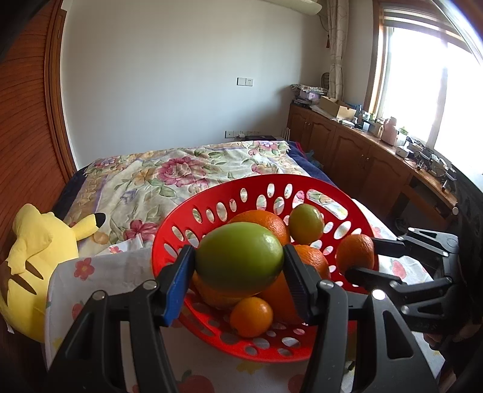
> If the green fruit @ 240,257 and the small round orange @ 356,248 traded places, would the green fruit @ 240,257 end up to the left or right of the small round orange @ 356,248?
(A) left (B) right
B
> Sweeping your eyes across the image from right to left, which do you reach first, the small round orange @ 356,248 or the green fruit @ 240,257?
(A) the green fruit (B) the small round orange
B
